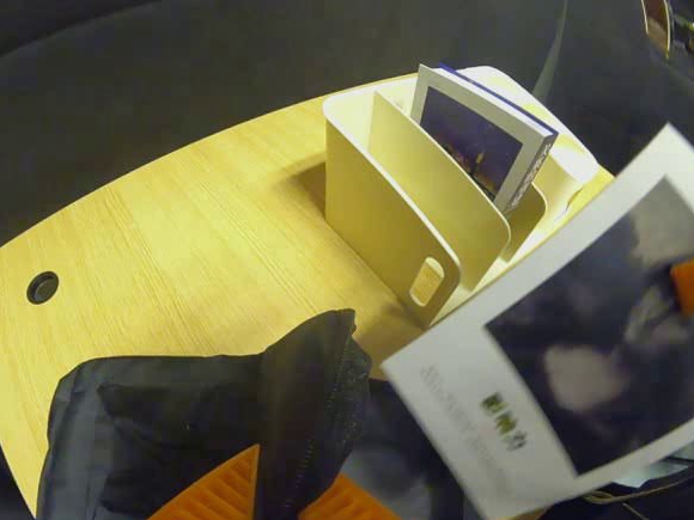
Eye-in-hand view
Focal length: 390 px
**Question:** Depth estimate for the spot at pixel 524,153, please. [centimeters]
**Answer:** Its depth is about 34.7 centimeters.

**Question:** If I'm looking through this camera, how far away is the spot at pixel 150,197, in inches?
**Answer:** The depth is 21.4 inches.

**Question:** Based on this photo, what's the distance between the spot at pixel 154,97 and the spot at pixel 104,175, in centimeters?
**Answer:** Around 17.9 centimeters, point to point.

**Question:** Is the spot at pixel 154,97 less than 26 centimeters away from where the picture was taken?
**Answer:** no

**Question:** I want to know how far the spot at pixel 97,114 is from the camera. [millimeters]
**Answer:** That's 419 millimeters.

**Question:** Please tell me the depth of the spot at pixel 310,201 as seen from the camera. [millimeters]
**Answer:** Somewhere near 563 millimeters.

